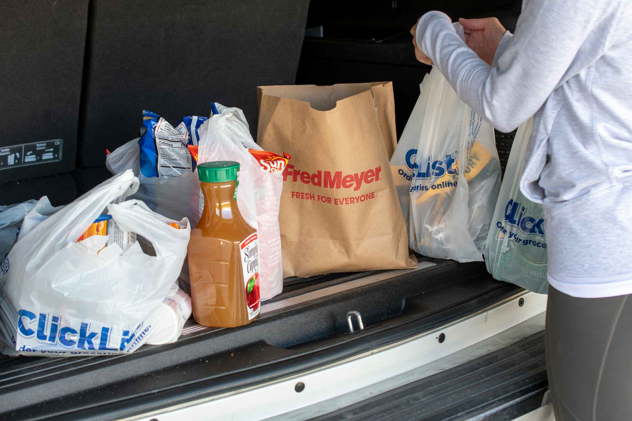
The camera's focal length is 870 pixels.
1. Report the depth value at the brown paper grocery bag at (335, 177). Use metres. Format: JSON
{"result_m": 1.75}
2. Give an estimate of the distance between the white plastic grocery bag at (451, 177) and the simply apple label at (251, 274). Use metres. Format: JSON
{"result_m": 0.55}
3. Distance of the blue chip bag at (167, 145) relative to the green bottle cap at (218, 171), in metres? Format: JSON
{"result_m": 0.28}
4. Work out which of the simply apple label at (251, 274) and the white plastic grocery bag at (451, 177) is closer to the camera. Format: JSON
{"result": "simply apple label"}
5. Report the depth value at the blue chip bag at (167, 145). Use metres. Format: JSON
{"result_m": 1.75}
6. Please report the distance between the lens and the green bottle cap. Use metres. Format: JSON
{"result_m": 1.51}
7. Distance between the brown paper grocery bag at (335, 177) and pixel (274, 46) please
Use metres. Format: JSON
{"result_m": 0.87}
